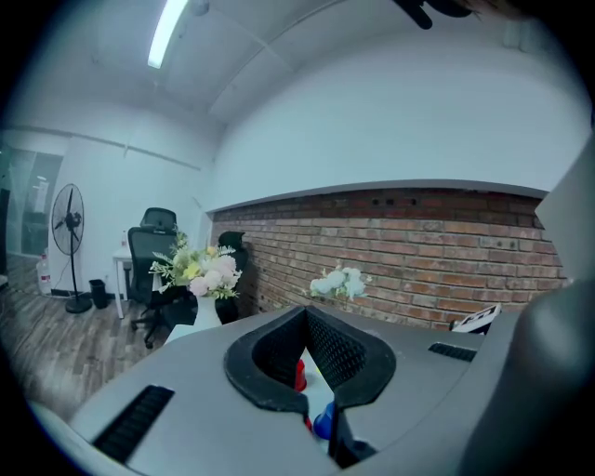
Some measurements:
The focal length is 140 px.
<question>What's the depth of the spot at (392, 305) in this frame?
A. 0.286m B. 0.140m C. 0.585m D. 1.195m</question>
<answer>C.</answer>
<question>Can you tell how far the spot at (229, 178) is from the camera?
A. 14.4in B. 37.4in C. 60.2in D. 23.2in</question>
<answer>C.</answer>
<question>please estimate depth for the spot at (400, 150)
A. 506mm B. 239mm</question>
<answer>A.</answer>
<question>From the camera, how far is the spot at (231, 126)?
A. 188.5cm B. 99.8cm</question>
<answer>A.</answer>
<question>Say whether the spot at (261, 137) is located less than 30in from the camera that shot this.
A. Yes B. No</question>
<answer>B.</answer>
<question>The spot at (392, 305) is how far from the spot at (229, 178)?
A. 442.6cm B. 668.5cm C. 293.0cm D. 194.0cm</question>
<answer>D.</answer>
